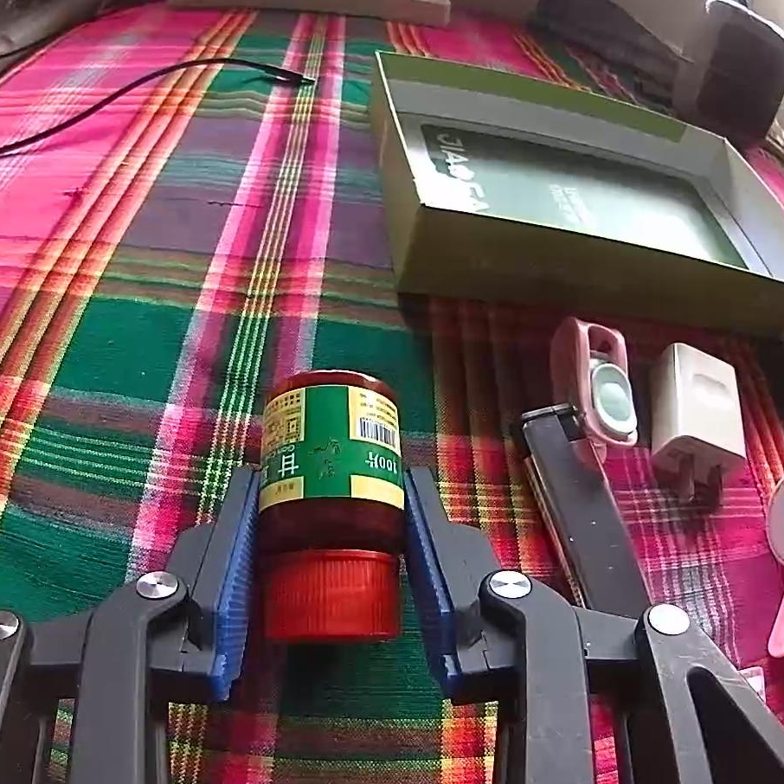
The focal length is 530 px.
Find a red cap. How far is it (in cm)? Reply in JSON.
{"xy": [316, 595], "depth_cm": 8.8}
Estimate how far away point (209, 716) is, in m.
0.093
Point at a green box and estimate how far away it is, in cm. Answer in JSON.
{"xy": [523, 189], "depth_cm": 23.1}
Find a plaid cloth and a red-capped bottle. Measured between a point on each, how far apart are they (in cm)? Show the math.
Plaid cloth: at (22, 380), depth ≈ 14.1 cm
Red-capped bottle: at (330, 529), depth ≈ 9.4 cm
Gap in the image plane ≈ 9.4 cm
Depth gap = 14.1 - 9.4 = 4.7 cm
Straight-line distance = sqrt(gap in the image plane^2 + depth gap^2) = sqrt(9.4^2 + 4.7^2) = 10.5 cm
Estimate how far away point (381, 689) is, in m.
0.101
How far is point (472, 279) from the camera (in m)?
0.171
